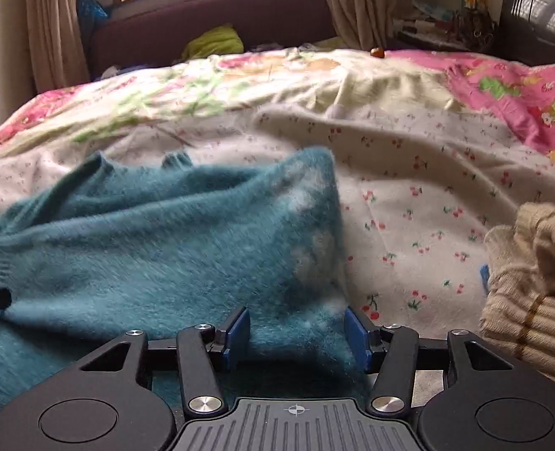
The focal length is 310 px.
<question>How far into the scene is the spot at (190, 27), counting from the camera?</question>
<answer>161.4 centimeters</answer>
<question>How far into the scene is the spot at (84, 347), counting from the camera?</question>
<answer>15.9 centimeters</answer>
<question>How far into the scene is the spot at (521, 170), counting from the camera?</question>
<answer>24.3 centimeters</answer>
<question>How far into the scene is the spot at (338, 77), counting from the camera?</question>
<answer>53.4 centimeters</answer>
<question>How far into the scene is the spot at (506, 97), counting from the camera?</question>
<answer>42.7 centimeters</answer>
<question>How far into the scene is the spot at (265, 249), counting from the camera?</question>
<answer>18.7 centimeters</answer>
